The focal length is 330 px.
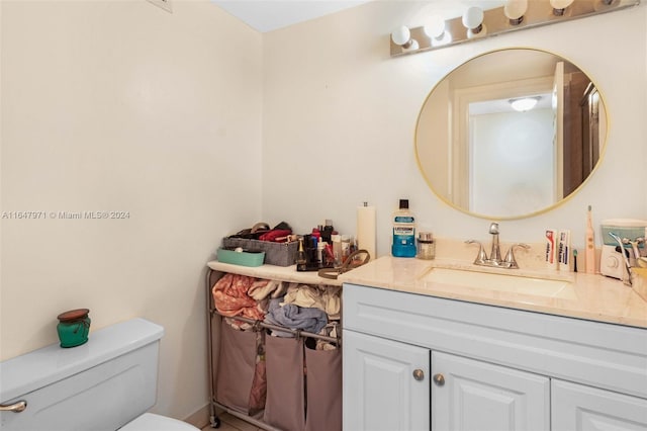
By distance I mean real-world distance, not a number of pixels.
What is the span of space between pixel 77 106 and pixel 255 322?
1157 millimetres

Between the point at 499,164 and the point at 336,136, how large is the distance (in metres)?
0.85

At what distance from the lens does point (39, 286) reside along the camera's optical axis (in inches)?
46.2

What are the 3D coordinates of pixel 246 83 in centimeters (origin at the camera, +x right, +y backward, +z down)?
(-47, -204, -81)

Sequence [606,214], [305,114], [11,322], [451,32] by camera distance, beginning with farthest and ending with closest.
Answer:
[305,114], [451,32], [606,214], [11,322]

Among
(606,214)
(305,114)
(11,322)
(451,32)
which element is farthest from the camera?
(305,114)

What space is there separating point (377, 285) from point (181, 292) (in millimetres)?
1031

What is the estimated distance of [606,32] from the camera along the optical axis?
1.31m

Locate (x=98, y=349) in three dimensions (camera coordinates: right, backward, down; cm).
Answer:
(-79, -117, 47)

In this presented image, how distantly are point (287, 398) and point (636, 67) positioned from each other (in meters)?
1.97

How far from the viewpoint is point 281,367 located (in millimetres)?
1544

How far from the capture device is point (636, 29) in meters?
1.27

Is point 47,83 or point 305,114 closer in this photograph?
point 47,83

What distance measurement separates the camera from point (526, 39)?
1.44 m

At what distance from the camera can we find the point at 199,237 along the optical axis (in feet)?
5.75

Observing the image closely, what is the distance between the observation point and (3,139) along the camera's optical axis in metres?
1.08

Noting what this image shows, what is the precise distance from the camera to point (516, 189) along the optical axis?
147 cm

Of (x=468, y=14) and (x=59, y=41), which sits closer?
(x=59, y=41)

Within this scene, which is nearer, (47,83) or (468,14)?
(47,83)

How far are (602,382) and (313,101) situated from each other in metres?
1.74

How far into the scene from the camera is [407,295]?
115cm

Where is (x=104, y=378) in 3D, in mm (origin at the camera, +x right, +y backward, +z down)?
(-751, -1145, 561)

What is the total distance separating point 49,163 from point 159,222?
0.48 meters
